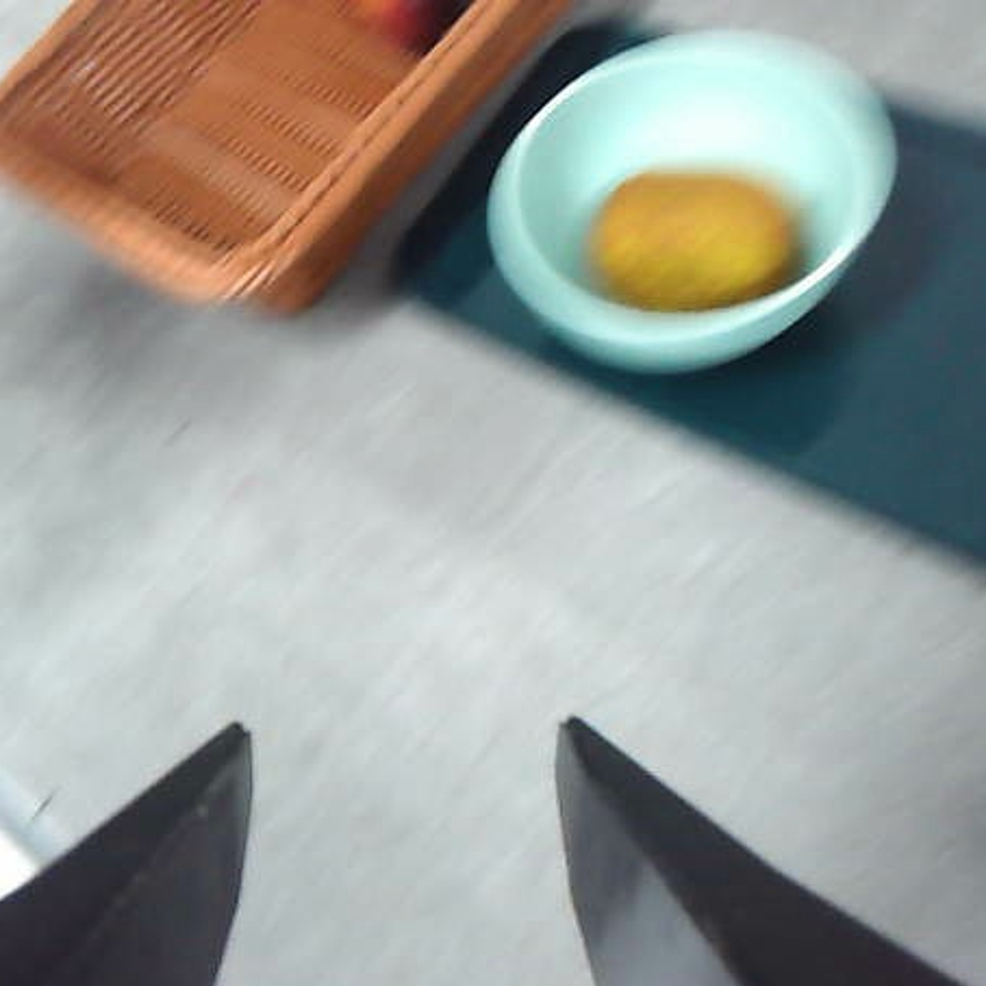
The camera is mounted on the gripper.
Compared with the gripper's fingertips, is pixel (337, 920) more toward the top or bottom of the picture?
Bottom
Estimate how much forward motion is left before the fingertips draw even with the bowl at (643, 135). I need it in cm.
Approx. 28.9 centimetres
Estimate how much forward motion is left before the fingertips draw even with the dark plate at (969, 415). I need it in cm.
Approx. 20.6 centimetres
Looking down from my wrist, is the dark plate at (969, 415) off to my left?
No
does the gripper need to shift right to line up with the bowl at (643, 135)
Yes
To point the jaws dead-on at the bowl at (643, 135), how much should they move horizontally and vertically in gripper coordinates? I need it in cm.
Right: 9.1 centimetres, up: 7.3 centimetres
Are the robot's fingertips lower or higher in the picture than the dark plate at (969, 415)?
Lower
